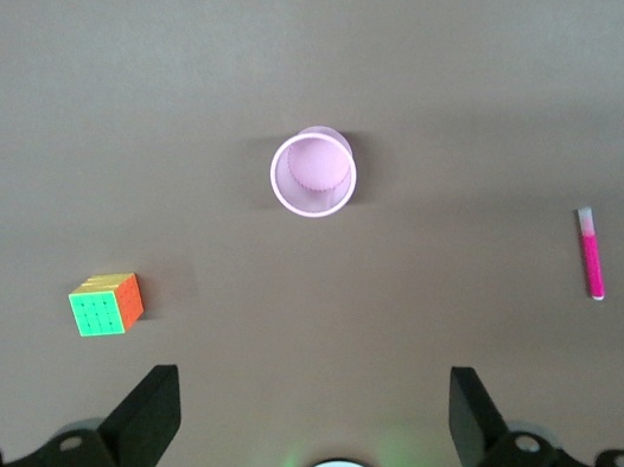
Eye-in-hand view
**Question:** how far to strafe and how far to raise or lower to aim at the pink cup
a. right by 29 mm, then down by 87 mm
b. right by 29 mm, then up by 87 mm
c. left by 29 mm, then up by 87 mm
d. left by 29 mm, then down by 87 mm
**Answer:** c. left by 29 mm, then up by 87 mm

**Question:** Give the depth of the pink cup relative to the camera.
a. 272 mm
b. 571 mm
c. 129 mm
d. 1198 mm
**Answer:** b. 571 mm

